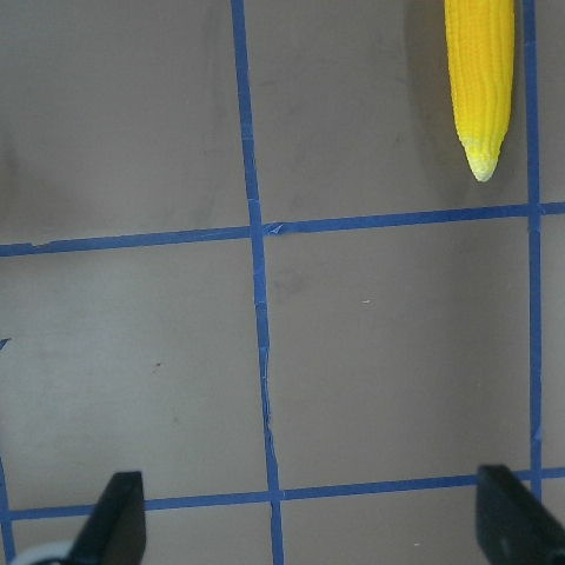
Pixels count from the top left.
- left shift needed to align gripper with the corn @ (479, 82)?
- nope
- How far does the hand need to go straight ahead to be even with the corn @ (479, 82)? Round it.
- roughly 27 centimetres
